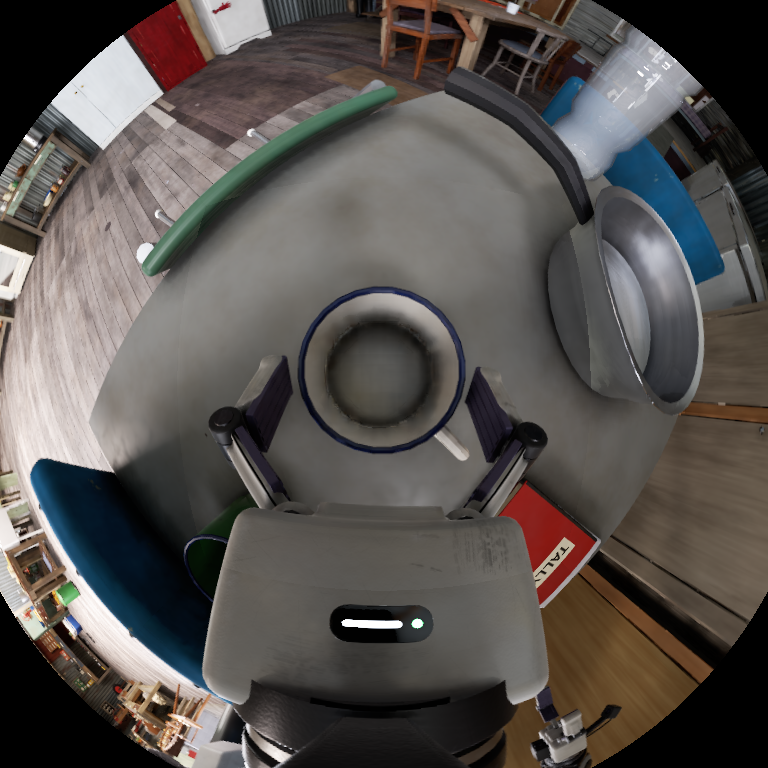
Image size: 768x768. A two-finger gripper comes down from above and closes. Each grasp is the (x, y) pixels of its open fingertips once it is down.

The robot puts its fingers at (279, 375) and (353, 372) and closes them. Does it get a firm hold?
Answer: Yes

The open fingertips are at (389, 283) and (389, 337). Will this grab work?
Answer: Yes

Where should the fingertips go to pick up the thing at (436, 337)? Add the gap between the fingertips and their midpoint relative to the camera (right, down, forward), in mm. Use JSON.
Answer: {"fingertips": [[369, 281], [369, 339]], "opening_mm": 38, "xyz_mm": [-9, -45, 157]}

